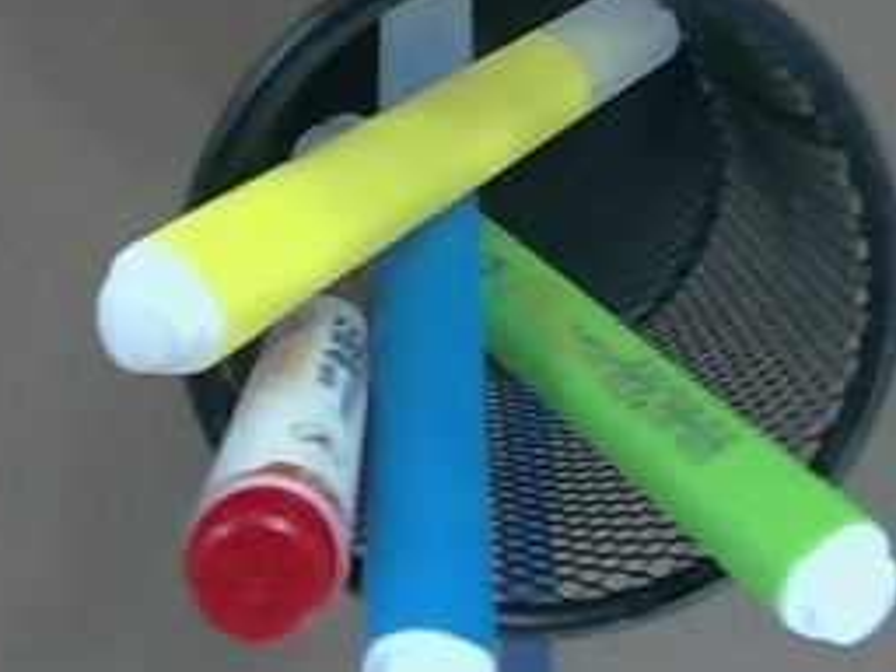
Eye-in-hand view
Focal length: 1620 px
A vertical line sweeps across the photo from right to left. Which does it reach last, the green pen at pixel (684, 432) or the yellow pen at pixel (386, 176)?
The yellow pen

Which way would a fan aimed from the blue pen at pixel (428, 432) at the red pen at pixel (281, 481) push the air, left or right as seen by the camera?
Left

If a vertical crop line were drawn between the red pen at pixel (281, 481) and the blue pen at pixel (428, 432), which side, right or left, should you keep to retain the red pen at pixel (281, 481)?
Left

If a cloth is pulled across the picture starting from the left edge, which gets covered first: the green pen at pixel (684, 432) or the yellow pen at pixel (386, 176)?
The yellow pen

